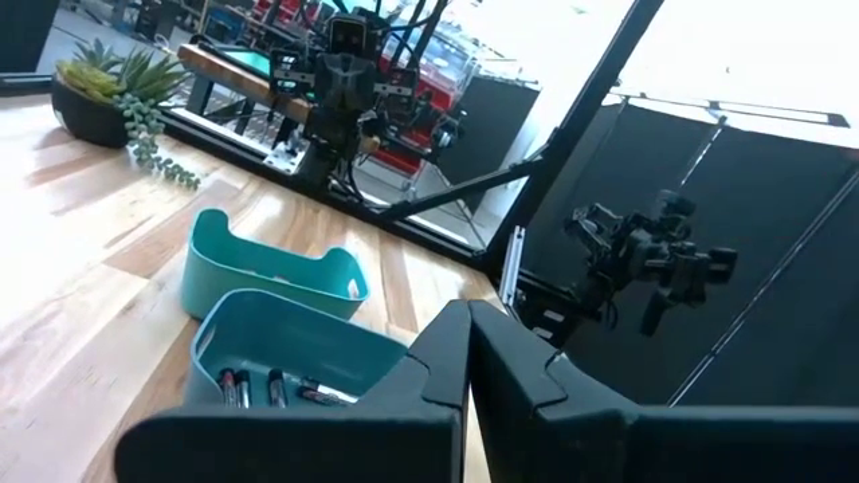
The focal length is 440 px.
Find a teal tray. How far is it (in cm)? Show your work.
Pixel: (243, 256)
Edge pixels: (185, 264), (357, 264)
Apparent span = 357 - 185 = 172 px
Real span ≈ 15.8 cm
Depth = focal length * real span / apparent span = 440 * 15.8 / 172 = 40.4 cm
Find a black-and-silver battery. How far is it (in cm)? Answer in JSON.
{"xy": [243, 376], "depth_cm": 31.1}
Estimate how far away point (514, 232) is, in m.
0.81
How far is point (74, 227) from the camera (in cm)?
37.3
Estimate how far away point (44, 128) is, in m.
0.50
